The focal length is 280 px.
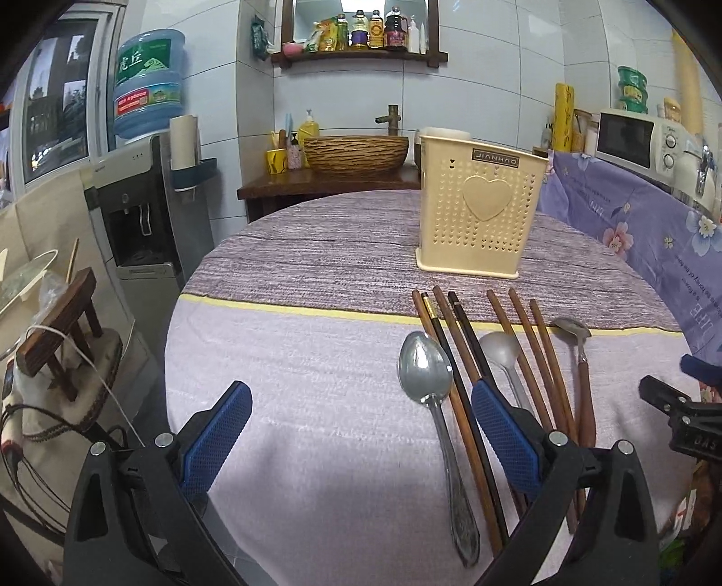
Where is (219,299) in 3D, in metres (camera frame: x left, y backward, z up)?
(0.153, -0.270, 0.003)

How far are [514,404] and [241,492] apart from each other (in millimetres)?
185

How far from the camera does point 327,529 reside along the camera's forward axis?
0.105 meters

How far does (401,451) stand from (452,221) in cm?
23.3

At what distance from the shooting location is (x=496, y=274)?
0.306m

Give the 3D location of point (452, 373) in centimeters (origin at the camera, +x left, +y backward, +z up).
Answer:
(-6.6, -18.9, -5.2)

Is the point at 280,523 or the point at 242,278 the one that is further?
the point at 242,278

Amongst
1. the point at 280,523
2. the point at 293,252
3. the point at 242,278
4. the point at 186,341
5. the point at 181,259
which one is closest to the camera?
the point at 280,523

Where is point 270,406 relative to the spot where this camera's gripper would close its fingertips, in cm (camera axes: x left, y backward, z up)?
(6.1, -3.8, -3.4)

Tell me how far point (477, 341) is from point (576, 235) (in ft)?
1.572

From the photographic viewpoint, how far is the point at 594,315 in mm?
243

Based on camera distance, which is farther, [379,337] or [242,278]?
[242,278]

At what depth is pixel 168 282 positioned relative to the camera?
0.745m

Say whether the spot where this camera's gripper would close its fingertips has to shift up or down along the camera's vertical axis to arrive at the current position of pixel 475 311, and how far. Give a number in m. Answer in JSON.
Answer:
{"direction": "up", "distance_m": 0.027}

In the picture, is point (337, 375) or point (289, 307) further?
point (289, 307)

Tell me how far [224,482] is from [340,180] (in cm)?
83.2

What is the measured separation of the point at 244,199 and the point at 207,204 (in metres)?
0.205

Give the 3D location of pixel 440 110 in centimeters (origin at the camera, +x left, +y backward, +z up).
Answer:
(-35.7, -100.0, 87.2)

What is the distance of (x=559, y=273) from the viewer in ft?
1.053

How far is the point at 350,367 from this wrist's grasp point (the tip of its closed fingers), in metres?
0.071

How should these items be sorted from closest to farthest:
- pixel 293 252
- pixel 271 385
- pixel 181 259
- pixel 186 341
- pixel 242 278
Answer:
pixel 271 385 → pixel 186 341 → pixel 242 278 → pixel 293 252 → pixel 181 259

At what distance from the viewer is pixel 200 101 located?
25.53 inches

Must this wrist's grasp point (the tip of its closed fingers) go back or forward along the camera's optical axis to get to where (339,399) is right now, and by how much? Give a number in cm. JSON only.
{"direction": "forward", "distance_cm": 4.5}

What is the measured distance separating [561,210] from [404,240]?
0.823 meters

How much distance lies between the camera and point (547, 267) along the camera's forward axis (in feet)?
1.092

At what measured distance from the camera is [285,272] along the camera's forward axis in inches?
12.34

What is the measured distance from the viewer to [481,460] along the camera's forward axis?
133 mm
